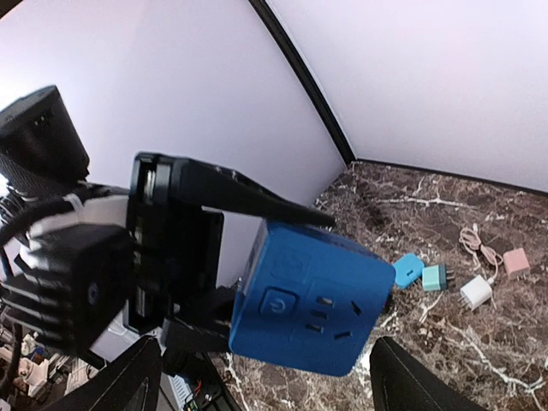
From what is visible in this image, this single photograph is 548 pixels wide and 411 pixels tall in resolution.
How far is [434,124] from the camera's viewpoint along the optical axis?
1.971 ft

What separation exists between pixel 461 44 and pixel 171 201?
57.9 centimetres

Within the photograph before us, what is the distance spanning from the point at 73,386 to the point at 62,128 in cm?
110.4

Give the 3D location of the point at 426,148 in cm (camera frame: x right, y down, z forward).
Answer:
(41.4, -14.9, 67.0)

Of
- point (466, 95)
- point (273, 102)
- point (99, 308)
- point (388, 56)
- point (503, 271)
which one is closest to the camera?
point (99, 308)

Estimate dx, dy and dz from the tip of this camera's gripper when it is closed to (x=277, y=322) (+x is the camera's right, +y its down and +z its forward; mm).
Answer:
(5, -3, 25)

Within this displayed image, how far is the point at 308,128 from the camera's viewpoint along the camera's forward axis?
0.884 meters

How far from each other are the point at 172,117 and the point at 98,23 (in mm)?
310

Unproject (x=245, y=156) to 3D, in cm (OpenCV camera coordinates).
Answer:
(-5.6, -13.7, 79.3)

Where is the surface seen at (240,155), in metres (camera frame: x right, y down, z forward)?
(-0.070, -0.138, 0.785)

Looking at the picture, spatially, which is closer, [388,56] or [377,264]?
[377,264]

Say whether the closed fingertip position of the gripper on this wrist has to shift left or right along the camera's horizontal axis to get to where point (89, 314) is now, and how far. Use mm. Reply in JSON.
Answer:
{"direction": "left", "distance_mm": 56}

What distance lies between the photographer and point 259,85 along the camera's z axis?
771 mm

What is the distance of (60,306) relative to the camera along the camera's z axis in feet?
0.206

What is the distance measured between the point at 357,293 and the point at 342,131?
2.846ft

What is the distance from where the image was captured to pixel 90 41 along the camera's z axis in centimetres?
52.5

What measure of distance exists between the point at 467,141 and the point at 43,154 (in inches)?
28.74

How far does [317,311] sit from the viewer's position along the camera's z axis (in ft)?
0.386

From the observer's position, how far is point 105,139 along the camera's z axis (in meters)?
0.600

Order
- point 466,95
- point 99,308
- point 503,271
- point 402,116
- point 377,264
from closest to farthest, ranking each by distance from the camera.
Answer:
point 99,308, point 377,264, point 503,271, point 466,95, point 402,116

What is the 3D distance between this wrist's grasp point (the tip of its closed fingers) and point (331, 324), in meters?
0.038

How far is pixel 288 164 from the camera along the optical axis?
87.1cm

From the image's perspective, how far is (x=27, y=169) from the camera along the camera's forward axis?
12.4cm

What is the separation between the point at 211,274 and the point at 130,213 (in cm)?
7.2

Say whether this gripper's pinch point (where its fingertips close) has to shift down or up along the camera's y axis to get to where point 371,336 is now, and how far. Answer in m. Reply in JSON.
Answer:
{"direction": "down", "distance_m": 0.179}

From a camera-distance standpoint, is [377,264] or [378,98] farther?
[378,98]

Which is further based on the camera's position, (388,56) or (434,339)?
(388,56)
